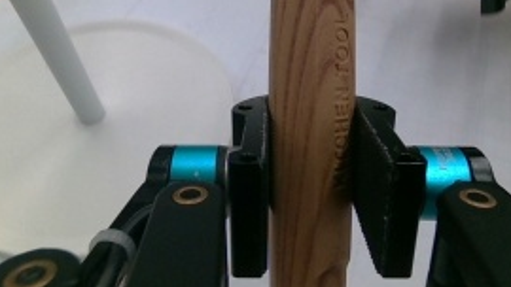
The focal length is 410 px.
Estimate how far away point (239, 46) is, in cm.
36.4
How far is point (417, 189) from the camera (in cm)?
6.7
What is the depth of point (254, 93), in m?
0.33
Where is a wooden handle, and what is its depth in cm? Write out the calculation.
Location: (311, 99)
Edge pixels: (269, 107), (352, 107)
Apparent size = 352 - 269 = 83 px
Actual size ≈ 1.7 cm
Distance from the camera = focal length · actual size / apparent size = 410 · 1.7 / 83 = 8.4 cm
